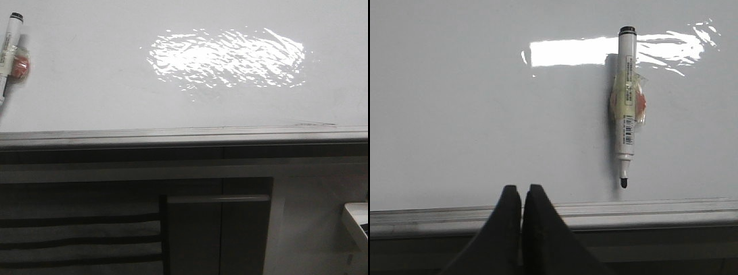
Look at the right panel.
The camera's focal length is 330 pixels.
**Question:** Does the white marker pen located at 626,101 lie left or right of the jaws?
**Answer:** right

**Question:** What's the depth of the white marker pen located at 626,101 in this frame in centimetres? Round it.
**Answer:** about 28 centimetres

